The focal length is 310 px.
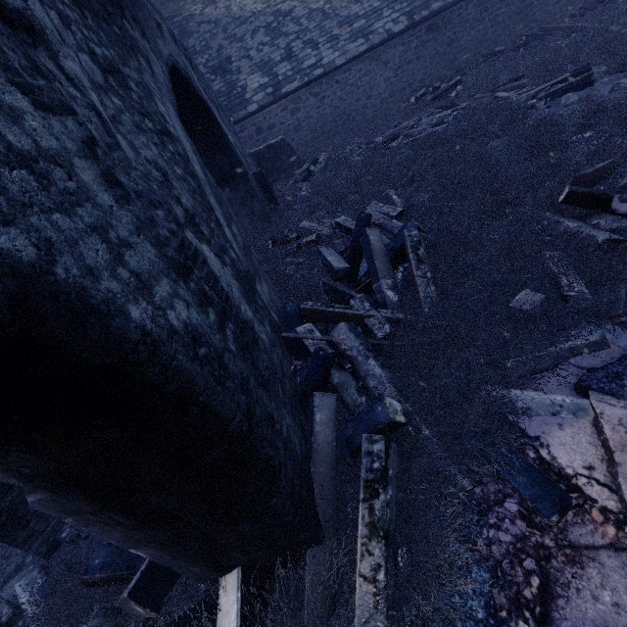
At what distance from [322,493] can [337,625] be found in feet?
2.12

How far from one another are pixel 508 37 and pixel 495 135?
10374 mm

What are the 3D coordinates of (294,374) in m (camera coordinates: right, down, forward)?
(-0.19, 0.61, 3.11)

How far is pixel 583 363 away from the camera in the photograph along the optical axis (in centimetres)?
234

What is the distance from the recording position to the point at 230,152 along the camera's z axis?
7.45 m

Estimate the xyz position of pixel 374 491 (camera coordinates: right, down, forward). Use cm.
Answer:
(37, 108, 191)

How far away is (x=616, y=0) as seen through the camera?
11.4 metres

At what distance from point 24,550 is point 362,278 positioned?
4.68 m

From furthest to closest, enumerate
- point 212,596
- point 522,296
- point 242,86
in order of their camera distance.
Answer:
point 242,86 > point 522,296 > point 212,596

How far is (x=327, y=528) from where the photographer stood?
2.00 meters

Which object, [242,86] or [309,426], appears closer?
[309,426]

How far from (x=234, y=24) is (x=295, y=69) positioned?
4.04 metres

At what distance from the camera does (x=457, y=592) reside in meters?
1.74

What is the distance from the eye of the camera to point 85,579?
213cm

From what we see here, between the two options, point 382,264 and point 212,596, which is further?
point 382,264

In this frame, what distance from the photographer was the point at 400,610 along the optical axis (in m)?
1.71

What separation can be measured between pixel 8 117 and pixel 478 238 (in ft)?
14.3

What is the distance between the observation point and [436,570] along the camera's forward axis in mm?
1756

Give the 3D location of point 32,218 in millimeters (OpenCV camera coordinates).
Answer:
(-804, -271, 898)

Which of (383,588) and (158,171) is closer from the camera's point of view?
(383,588)

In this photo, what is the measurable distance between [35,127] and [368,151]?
9746 mm

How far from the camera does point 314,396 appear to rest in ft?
8.24

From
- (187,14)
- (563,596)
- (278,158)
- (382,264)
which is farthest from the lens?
(187,14)
